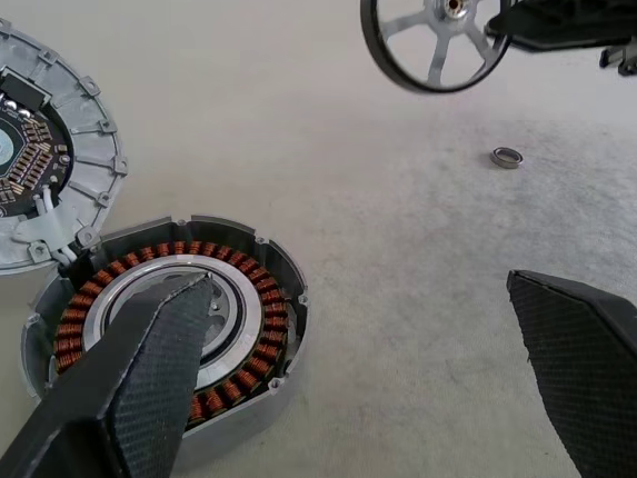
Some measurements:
- Depth reading at the spot at 23,116?
1: 22 centimetres
2: 11 centimetres
3: 15 centimetres
- 3
- Tell me the distance from the viewpoint to the spot at 111,165.
1: 30 centimetres
2: 17 centimetres
- 2
- i need the depth for the spot at 449,347
1: 17 centimetres
2: 34 centimetres
- 1
- Could you check if the spot at 467,328 is closer to the camera than 44 centimetres?
1: No
2: Yes
- 2
- Measure the spot at 388,279 to the spot at 449,347, straight line.
1: 8 centimetres
2: 4 centimetres
- 2
- Camera-to-spot at 388,279 range?
1: 9 centimetres
2: 13 centimetres
3: 6 centimetres
4: 20 centimetres
- 4
- Say whether the spot at 78,252 is located less than 20 centimetres from the camera that shot this.
1: Yes
2: No
- 1
- Camera distance of the spot at 440,391?
1: 24 centimetres
2: 11 centimetres
3: 16 centimetres
- 3
